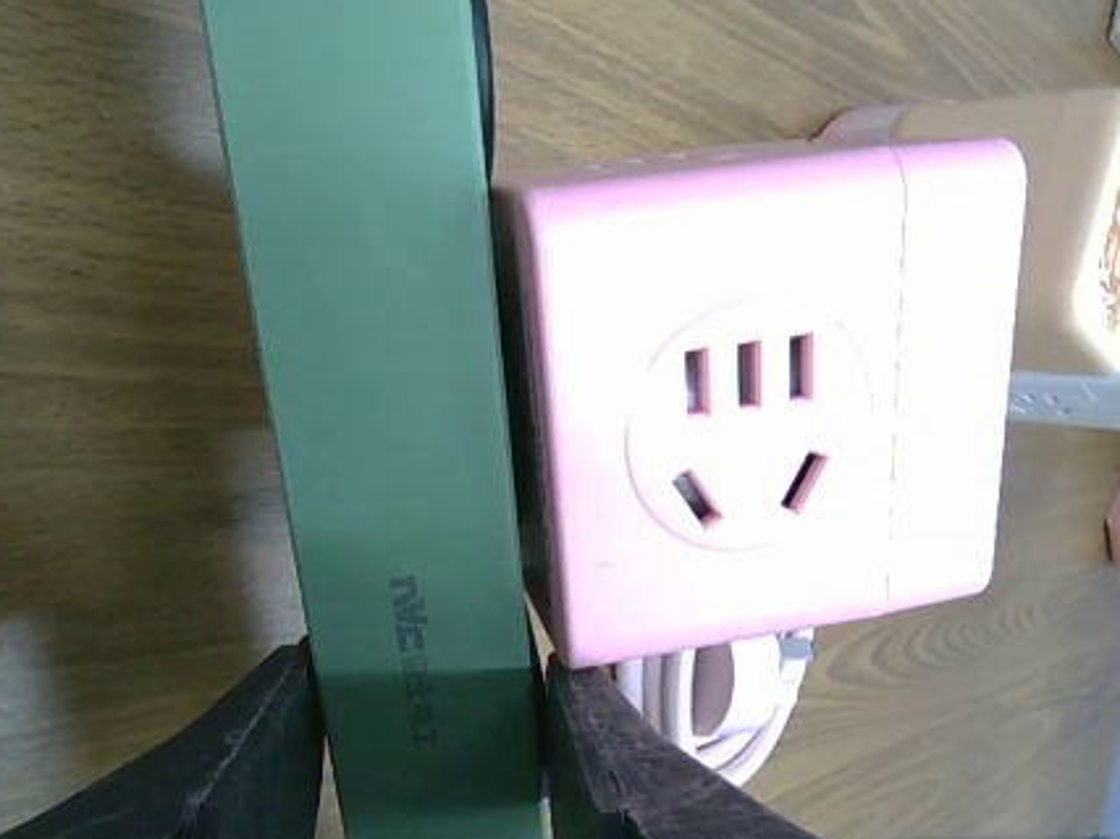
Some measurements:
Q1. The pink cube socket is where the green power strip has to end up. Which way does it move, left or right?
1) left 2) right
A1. 2

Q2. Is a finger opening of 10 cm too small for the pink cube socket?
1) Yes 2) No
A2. 2

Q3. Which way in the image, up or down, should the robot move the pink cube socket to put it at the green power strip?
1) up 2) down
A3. 2

